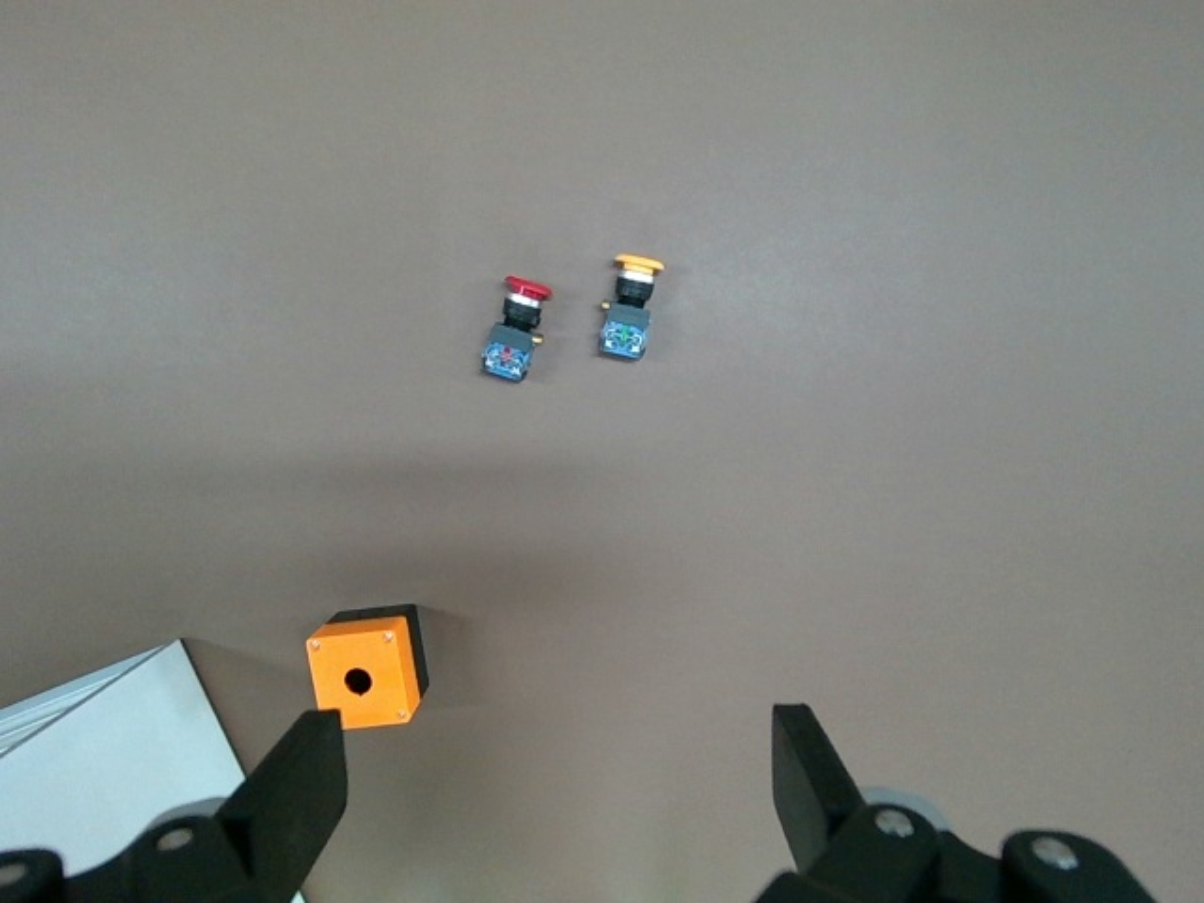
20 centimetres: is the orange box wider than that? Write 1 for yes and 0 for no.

0

